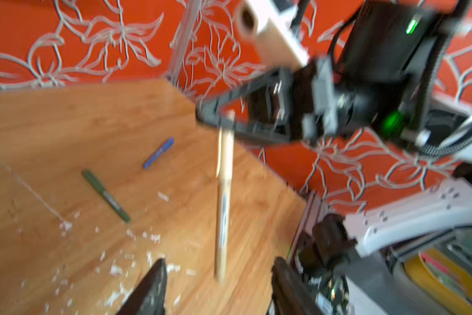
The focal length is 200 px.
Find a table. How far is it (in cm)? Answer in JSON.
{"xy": [3, 141], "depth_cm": 38.7}
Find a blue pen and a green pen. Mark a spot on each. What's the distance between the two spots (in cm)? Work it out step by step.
Blue pen: pixel (159, 153), depth ≈ 53.2 cm
Green pen: pixel (106, 196), depth ≈ 39.1 cm
Offset across the image ≈ 9.8 cm
Depth offset = 53.2 - 39.1 = 14.1 cm
Straight-line distance = √(offset across the image² + depth offset²) = √(9.8² + 14.1²) = 17.2 cm
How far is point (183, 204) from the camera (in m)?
0.46
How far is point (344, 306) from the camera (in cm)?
45.6
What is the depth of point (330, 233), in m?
0.41
